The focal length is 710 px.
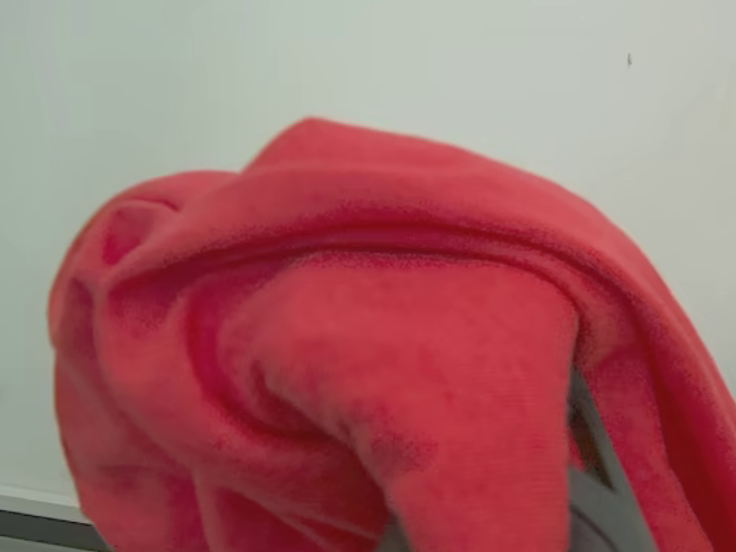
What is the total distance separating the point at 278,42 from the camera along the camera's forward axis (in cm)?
64.2

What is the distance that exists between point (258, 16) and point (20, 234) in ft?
1.078

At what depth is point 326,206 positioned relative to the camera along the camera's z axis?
0.088 metres

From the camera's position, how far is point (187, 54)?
669 mm

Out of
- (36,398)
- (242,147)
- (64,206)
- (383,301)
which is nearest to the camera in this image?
(383,301)

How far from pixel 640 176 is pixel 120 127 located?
466 mm

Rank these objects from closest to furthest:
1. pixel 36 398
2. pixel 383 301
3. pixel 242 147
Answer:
pixel 383 301 → pixel 242 147 → pixel 36 398

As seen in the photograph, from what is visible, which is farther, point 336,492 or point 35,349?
point 35,349

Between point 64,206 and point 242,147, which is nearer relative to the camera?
point 242,147

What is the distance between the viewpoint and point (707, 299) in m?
0.595

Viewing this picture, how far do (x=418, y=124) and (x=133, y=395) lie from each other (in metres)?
0.555

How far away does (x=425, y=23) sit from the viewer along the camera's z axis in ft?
1.974

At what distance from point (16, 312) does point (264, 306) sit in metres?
0.793

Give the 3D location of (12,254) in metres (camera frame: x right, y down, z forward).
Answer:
(-0.344, -0.018, 0.785)

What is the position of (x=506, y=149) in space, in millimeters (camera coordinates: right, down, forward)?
(117, -110, 612)

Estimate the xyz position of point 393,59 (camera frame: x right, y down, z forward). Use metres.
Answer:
(0.022, -0.180, 0.618)

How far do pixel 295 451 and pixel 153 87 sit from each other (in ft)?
2.133

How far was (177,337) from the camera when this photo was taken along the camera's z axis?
3.76 inches

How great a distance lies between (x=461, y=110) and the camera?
2.012 ft

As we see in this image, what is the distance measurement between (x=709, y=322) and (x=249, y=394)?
604 millimetres

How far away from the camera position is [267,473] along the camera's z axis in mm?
90

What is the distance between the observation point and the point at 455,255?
85 millimetres

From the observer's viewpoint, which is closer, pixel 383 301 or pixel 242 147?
pixel 383 301
